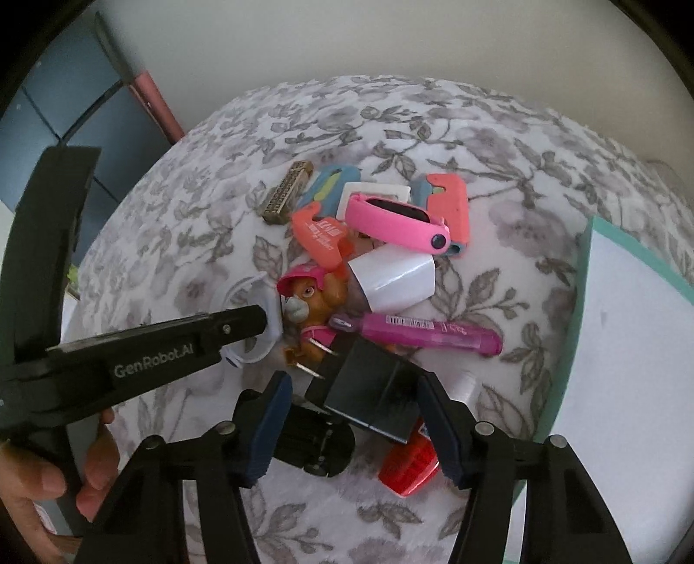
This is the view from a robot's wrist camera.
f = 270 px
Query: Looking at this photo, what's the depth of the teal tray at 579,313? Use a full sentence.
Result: The image puts the teal tray at 579,313 at a depth of 11.0 cm.
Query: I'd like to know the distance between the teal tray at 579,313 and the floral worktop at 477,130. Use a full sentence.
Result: The distance from the teal tray at 579,313 to the floral worktop at 477,130 is 23.4 cm.
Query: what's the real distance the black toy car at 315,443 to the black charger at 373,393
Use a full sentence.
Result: Measured point to point, the black toy car at 315,443 and the black charger at 373,393 are 4.5 cm apart.
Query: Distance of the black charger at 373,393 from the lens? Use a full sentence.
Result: In camera coordinates, the black charger at 373,393 has a depth of 11.2 cm.
